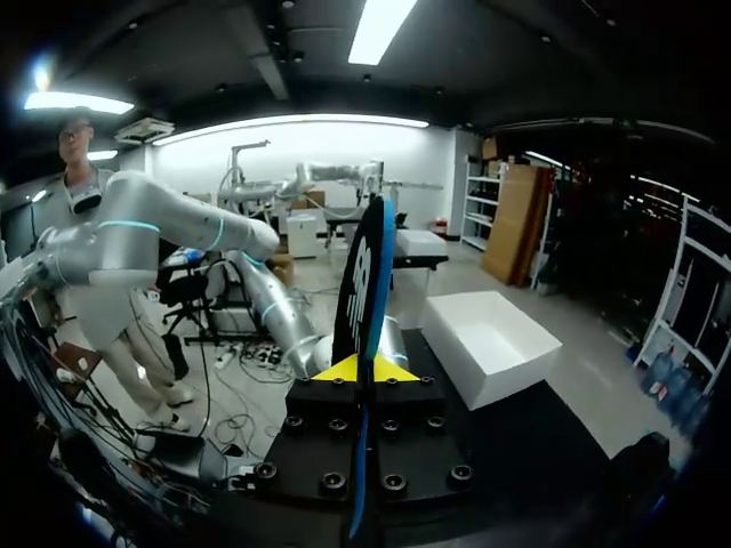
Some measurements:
(1) What is the distance between the camera and the spot at pixel (161, 274)? (Unit: feet)
Solution: 5.2
(2) the depth at the spot at pixel (286, 265)? (Unit: feet)
Solution: 9.4
(3) how far away is the spot at pixel (282, 222) from the camera in this shot
(Unit: feet)
Solution: 14.1
(4) Answer this for the image: the spot at pixel (218, 210) closer to the camera than the spot at pixel (409, 103)? (Y/N)
Solution: Y
